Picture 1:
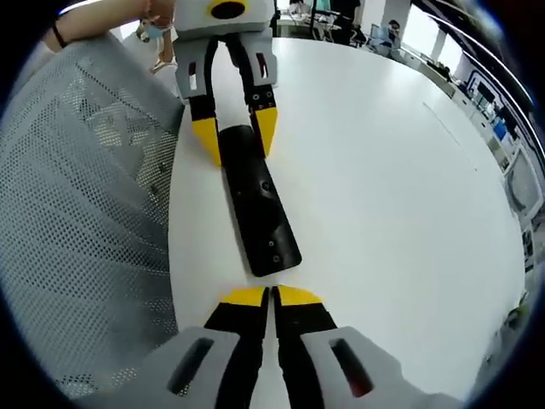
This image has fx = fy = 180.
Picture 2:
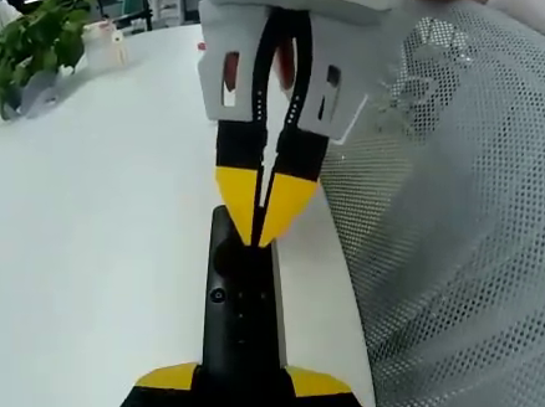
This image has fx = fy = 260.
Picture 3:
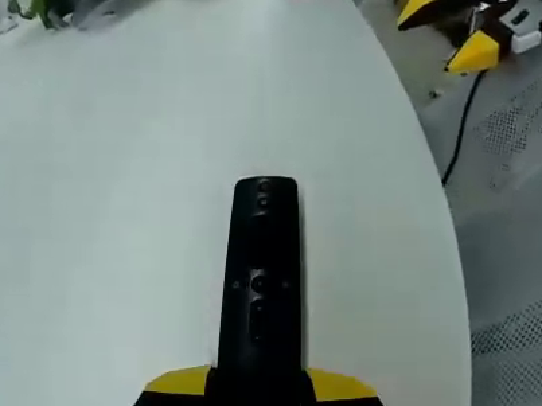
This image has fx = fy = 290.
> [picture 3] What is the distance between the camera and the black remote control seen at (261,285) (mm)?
116 mm
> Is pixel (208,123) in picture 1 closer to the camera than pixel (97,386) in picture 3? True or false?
False
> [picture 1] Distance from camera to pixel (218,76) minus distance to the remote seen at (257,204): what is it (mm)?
126 mm
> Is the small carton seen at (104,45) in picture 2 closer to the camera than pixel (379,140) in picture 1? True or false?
False
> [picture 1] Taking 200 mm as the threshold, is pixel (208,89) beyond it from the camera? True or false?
False
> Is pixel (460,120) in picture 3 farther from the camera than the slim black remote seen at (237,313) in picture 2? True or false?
True
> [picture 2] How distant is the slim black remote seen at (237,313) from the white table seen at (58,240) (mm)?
161 mm
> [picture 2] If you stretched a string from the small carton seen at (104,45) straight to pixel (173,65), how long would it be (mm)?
190 mm
